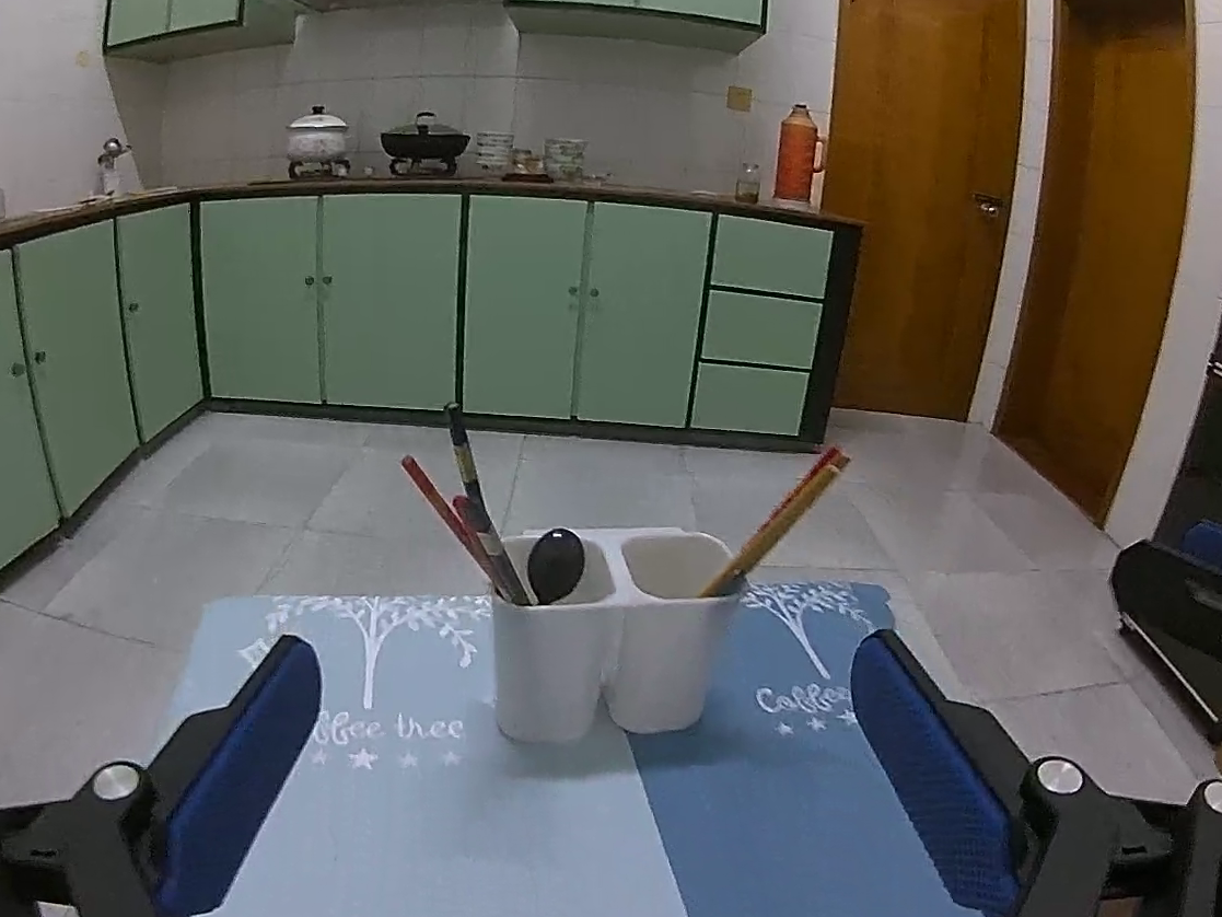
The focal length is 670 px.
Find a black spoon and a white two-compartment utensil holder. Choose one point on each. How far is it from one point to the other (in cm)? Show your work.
Black spoon: pixel (558, 558), depth ≈ 41.8 cm
White two-compartment utensil holder: pixel (637, 637), depth ≈ 38.6 cm
Gap across the image ≈ 6.4 cm
Depth gap = 41.8 - 38.6 = 3.2 cm
Total distance = sqrt(gap across the image^2 + depth gap^2) = sqrt(6.4^2 + 3.2^2) = 7.2 cm
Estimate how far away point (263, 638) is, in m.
0.464
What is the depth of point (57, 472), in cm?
129.0
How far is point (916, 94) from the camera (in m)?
2.156
